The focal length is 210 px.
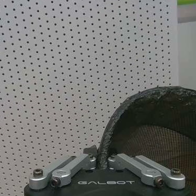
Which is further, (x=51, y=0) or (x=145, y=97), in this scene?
(x=51, y=0)

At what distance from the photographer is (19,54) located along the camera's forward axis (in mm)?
470

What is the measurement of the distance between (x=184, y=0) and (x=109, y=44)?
0.78 m

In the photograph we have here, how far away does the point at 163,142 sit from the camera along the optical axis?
0.944 ft

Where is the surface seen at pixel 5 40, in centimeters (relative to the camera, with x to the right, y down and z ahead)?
(-20.9, -13.0, 46.0)

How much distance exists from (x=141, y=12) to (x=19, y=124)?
403 millimetres

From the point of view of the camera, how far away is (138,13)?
504 millimetres

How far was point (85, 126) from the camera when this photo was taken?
0.53m

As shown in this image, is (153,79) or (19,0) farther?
(153,79)

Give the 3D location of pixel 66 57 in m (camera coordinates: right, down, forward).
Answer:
(-0.075, -0.095, 0.491)

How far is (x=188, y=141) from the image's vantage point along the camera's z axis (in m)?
0.29

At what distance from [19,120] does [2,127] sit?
0.05m

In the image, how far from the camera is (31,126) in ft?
1.65

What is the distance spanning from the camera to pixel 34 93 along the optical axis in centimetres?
49.2

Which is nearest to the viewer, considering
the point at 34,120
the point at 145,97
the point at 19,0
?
the point at 145,97

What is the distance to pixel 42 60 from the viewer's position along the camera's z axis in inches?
18.97

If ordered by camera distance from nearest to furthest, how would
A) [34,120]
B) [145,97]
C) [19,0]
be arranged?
[145,97], [19,0], [34,120]

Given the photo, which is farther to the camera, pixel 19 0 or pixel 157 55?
pixel 157 55

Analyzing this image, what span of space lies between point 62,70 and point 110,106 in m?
0.15

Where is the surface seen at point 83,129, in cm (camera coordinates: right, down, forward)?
(-3.7, 8.1, 53.2)

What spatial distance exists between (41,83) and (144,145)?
0.30 metres

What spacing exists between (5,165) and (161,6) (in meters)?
0.55

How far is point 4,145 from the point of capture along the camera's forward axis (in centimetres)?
49.9
